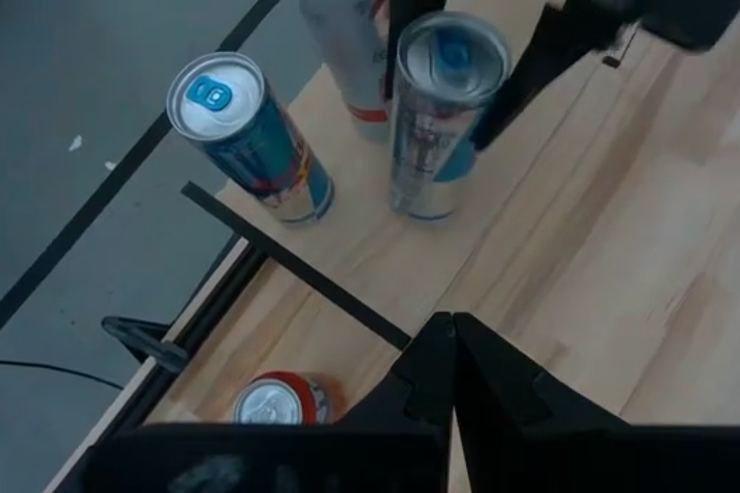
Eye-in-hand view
Question: Viewed from the camera, which direction does the silver can at x=454, y=54 move if it trades places with the blue Red Bull can at x=229, y=117: left or right?
Answer: left

Question: Which of the blue Red Bull can at x=229, y=117 or the white can at x=337, y=40 has the larger y coordinate if y increases upward in the image?
Answer: the white can

Question: Reading the picture like a line of English text, which of the blue Red Bull can at x=229, y=117 or the silver can at x=454, y=54 would you reach first?
Answer: the blue Red Bull can

